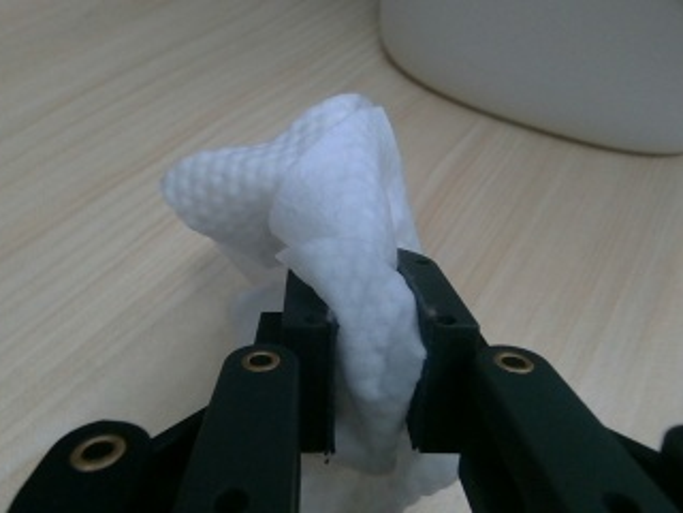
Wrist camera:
What depth would a depth sensor at the camera report for pixel (649, 396) (inches)?
5.9

What's the camera's distance to pixel (451, 253) (inches)?
6.7

Find the depth of pixel (656, 43). (Unit: inches)
6.8

What's the z-distance of pixel (229, 231) from the camera (inches)?
4.1

Pixel (159, 144) is how far from the camera (inches)?
7.2

